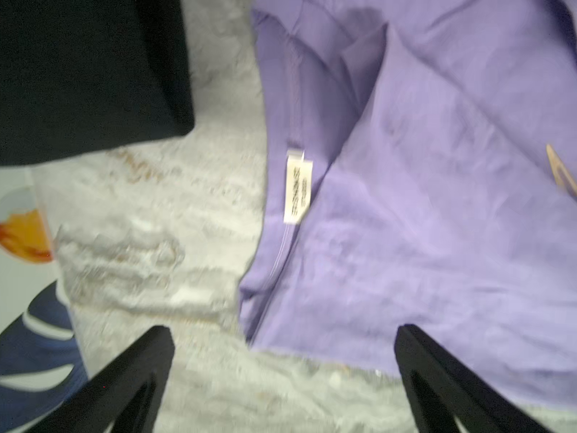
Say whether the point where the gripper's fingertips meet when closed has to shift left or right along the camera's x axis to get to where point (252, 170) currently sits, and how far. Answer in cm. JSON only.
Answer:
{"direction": "left", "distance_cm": 2.3}

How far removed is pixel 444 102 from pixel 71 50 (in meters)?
0.203

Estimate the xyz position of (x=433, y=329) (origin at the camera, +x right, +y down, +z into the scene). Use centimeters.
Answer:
(10.8, 7.8, 18.7)

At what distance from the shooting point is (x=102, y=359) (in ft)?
0.739

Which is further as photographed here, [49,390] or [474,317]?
[49,390]

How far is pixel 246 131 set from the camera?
155mm

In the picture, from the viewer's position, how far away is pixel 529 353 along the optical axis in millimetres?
187

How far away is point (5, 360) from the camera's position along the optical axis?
214 millimetres

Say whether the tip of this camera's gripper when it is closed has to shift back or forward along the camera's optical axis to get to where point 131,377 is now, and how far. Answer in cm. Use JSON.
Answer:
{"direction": "back", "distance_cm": 2.7}

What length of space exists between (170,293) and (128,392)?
5.43 inches

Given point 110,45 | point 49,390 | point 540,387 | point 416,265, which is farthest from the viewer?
point 49,390

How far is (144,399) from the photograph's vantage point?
81 millimetres

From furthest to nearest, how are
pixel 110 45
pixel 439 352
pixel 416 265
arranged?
1. pixel 416 265
2. pixel 110 45
3. pixel 439 352

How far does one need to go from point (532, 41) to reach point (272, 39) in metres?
0.143

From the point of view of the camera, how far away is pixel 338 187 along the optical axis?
6.33 inches

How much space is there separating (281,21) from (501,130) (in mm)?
143

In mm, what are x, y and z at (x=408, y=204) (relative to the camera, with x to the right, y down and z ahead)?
(78, -8, 160)

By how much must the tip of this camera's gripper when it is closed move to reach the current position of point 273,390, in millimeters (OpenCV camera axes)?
(-12, 97, 121)

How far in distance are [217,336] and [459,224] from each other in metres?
0.198

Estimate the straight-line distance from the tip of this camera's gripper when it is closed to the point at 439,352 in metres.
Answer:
0.053

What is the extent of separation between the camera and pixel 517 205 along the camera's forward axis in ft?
0.507

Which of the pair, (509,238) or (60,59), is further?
(509,238)

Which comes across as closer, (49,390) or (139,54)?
(139,54)

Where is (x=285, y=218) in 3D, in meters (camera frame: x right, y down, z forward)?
(-0.002, 0.001, 0.170)

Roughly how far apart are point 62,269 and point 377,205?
254 millimetres

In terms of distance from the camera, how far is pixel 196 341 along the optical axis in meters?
0.210

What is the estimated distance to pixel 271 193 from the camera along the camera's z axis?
166mm
